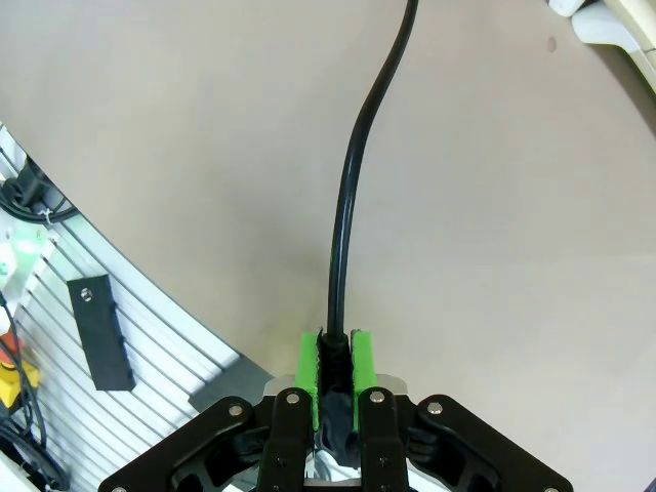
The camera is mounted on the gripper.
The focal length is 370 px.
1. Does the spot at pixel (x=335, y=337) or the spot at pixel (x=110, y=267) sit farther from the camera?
The spot at pixel (x=110, y=267) is further.
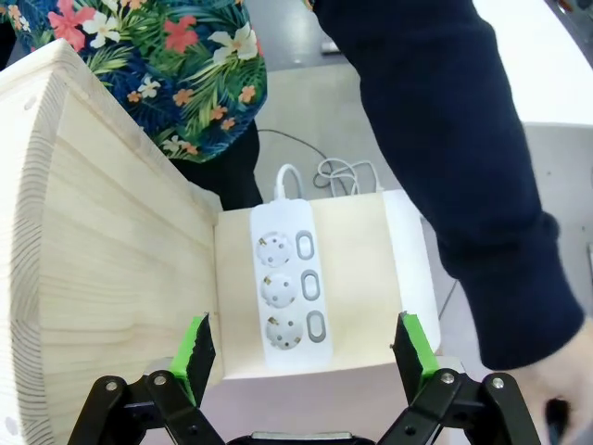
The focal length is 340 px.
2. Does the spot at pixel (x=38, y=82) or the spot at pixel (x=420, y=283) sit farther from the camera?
The spot at pixel (x=420, y=283) is further.
